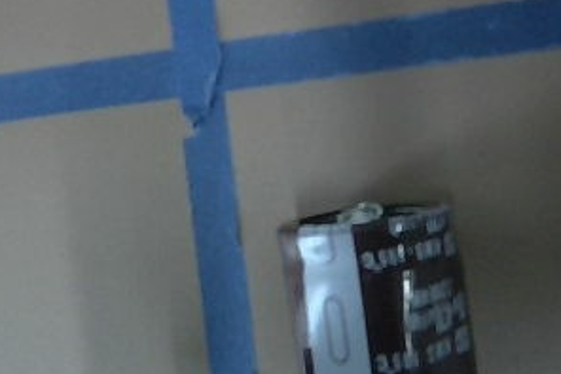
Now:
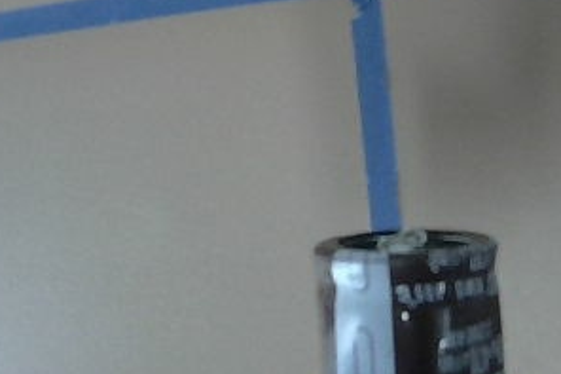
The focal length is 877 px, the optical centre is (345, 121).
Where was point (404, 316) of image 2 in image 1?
moved
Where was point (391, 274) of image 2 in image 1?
moved
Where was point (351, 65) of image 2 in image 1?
[184, 205]
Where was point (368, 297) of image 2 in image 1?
moved
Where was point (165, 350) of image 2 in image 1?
out of view
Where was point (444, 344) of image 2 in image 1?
moved
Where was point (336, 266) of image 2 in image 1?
moved
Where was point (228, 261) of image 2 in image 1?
out of view
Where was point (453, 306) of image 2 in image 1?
moved
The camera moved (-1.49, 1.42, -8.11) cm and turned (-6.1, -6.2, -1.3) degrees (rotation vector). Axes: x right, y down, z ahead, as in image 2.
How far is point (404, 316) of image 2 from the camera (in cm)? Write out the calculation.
Match in image 1: it moved, so can't triangulate
Depth by eye ≈ 13.1 cm
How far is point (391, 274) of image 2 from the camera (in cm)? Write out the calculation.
Match in image 1: it moved, so can't triangulate
Depth by eye ≈ 13.1 cm
